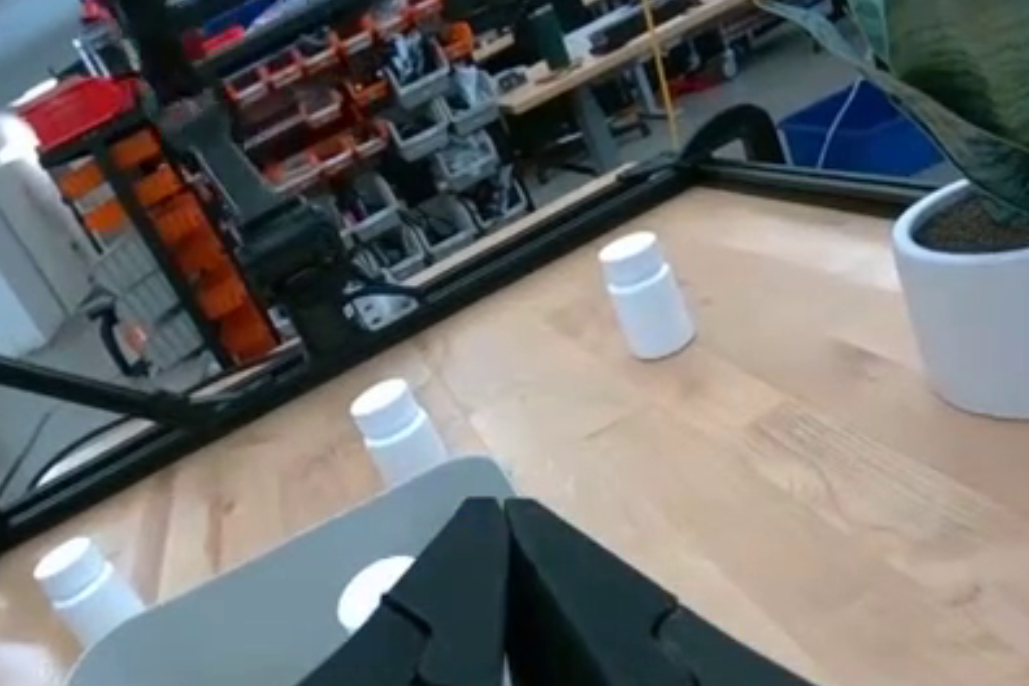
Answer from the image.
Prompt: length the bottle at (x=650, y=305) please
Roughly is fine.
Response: 3 inches.

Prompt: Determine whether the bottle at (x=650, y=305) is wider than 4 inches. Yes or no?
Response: No.

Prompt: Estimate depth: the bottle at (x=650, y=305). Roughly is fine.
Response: 20 inches.

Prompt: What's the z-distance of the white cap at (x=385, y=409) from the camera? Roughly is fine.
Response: 18 inches.

